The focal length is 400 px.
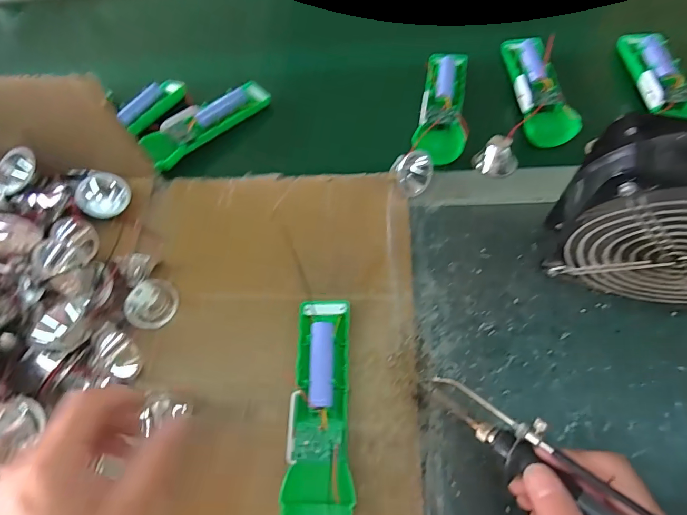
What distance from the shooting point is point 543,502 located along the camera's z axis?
22.6cm

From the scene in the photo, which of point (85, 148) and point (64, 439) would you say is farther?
point (85, 148)

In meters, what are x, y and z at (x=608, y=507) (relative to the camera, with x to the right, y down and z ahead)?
(0.145, 0.137, 0.220)

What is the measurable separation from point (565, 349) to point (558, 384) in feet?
0.095

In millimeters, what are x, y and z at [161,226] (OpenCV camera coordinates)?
(-183, -32, 406)

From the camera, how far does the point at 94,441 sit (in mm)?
229

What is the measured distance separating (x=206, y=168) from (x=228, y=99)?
85 mm

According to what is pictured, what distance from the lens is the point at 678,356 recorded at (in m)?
0.314

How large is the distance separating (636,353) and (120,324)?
438 millimetres

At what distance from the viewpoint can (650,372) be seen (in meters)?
0.312

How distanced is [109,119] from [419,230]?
30.3 cm

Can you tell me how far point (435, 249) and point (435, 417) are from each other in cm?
14.6

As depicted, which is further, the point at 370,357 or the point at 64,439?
the point at 370,357

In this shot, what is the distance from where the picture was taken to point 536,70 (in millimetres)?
414

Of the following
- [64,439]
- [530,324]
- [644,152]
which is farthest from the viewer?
[530,324]

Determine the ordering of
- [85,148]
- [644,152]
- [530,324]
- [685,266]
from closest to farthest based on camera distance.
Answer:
[644,152] < [685,266] < [530,324] < [85,148]

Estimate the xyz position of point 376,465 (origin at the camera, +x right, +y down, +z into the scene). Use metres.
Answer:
(0.025, 0.157, 0.304)

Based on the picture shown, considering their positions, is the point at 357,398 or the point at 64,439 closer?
the point at 64,439

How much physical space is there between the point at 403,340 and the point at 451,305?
5.4 cm

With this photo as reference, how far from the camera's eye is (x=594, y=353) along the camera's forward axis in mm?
324

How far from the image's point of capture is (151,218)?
1.345 ft

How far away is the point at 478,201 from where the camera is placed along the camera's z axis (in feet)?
1.283

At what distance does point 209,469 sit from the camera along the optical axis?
1.009 feet
